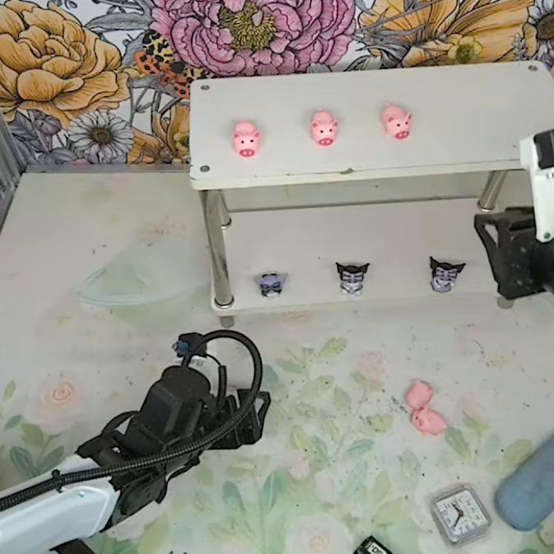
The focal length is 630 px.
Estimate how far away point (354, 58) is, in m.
1.075
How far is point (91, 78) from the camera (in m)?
1.102
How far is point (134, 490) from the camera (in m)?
0.627
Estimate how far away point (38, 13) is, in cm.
100.5
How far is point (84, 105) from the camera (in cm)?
114.5
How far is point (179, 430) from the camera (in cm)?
67.9
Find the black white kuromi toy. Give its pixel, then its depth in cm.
(351, 277), 93.9 cm
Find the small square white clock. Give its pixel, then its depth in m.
(463, 516), 0.805 m
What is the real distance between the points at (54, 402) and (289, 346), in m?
0.359
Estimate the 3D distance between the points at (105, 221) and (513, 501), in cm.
79.9
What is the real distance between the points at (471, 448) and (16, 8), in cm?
96.3
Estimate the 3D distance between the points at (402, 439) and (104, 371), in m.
0.453
